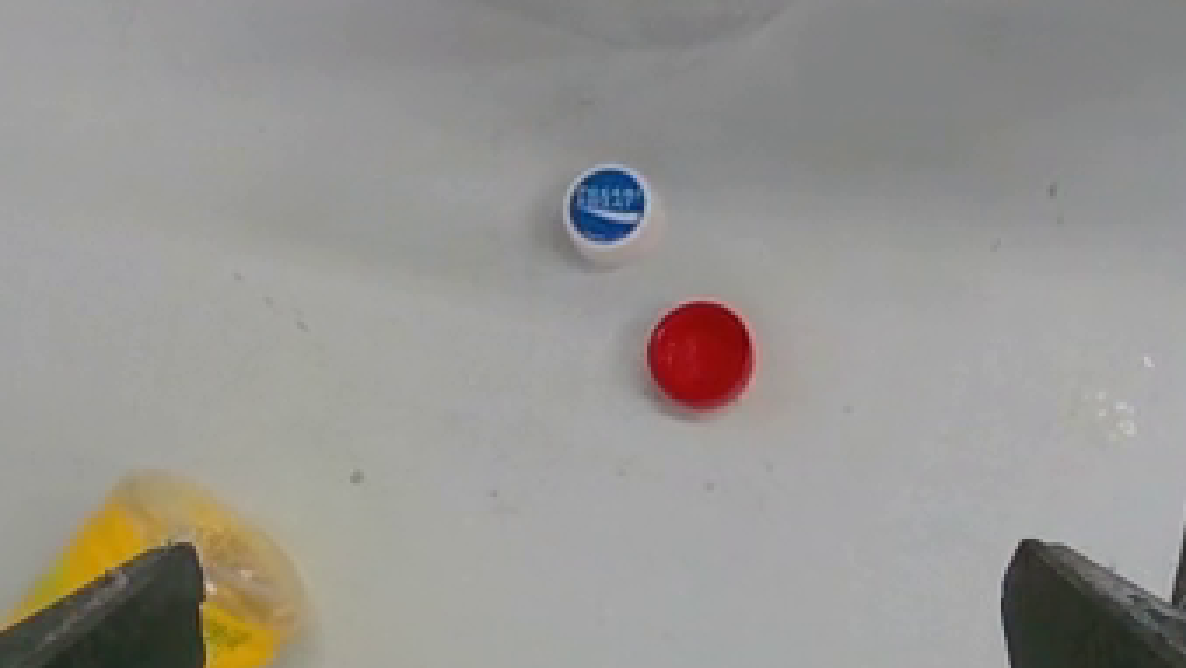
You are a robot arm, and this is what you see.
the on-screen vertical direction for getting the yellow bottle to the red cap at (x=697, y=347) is up
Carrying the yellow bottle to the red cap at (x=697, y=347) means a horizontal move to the right in the frame.
